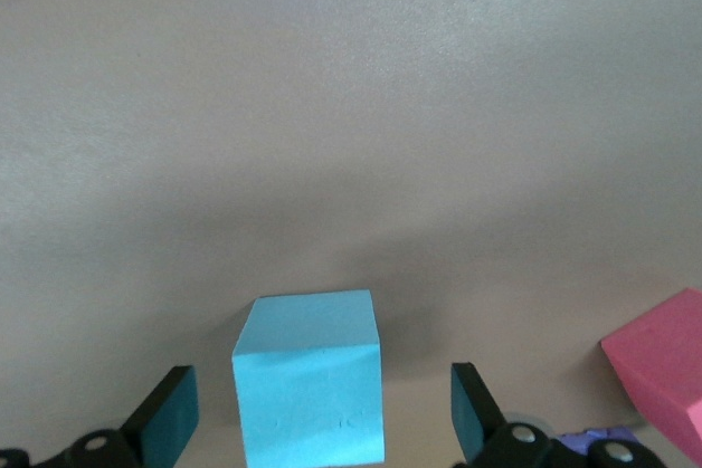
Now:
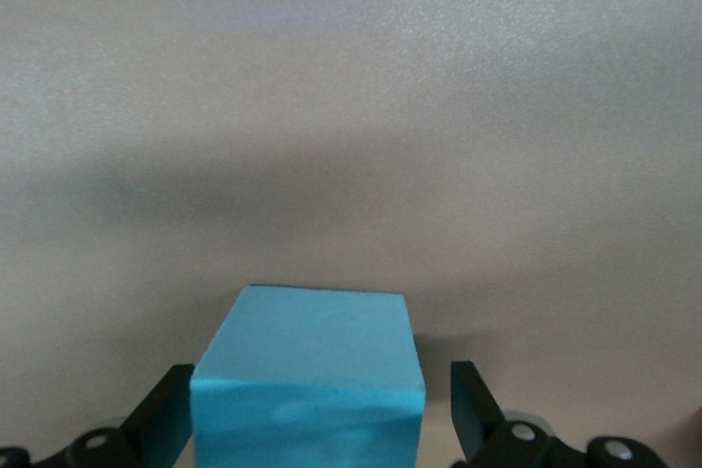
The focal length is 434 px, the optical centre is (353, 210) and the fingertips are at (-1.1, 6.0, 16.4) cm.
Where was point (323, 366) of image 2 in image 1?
[315, 338]
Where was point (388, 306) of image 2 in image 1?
[358, 298]
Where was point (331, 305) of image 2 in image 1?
[318, 302]
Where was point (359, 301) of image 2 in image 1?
[338, 297]
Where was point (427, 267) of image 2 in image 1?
[383, 267]
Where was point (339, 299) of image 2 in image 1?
[324, 298]
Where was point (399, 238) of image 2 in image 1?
[361, 249]
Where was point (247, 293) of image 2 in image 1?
[259, 302]
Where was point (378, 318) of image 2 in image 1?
[351, 307]
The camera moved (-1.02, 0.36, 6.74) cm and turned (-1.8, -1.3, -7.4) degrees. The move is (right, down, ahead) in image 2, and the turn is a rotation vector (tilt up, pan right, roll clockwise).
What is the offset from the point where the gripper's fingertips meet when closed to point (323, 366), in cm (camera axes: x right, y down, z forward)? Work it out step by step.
Same point in image 1: (315, 338)
Lens distortion: small
Without the rotation = (315, 338) rotated by (1.8, 1.3, 7.4) degrees = (310, 318)
Disparity in y = 318 − 366 = -48 px
Pixels from centre = 318 − 210 = 108 px
Depth = (focal length × move down − pixels from centre × move ahead) / disparity = (434 × 0.36 − 108 × 6.74) / (-48) = (156.24 − 727.92) / (-48) = -571.68 / (-48) = 11.9 cm
Right of the camera = (x − centre x) × depth / focal length = (323 − 353) × 11.9 / 434 = -0.8 cm
Down from the camera = (y − centre y) × depth / focal length = (366 − 210) × 11.9 / 434 = 4.3 cm
From the fingertips = (right, down, depth) − fingertips = (-0.8, 4.3, 11.9) − (-1.1, 6.0, 16.4) = (0.3, -1.7, -4.5) cm
Would the fingertips close on that exact spot? no
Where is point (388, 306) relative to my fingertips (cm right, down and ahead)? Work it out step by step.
Same point in image 1: (358, 298)
Lens distortion: small
Without the rotation = (358, 298) rotated by (1.8, 1.3, 7.4) degrees = (357, 284)
Disparity in x = 357 − 388 = -31 px
Pixels from centre = 357 − 353 = 4 px
Depth = (focal length × move right − pixels from centre × move ahead) / disparity = (434 × (-1.02) − 4 × 6.74) / (-31) = (-442.68 − 26.96) / (-31) = -469.64 / (-31) = 15.1 cm
Right of the camera = (x − centre x) × depth / focal length = (388 − 353) × 15.1 / 434 = 1.2 cm
Down from the camera = (y − centre y) × depth / focal length = (306 − 210) × 15.1 / 434 = 3.3 cm
From the fingertips = (right, down, depth) − fingertips = (1.2, 3.3, 15.1) − (-1.1, 6.0, 16.4) = (2.3, -2.7, -1.3) cm
Would the fingertips close on that exact spot? no
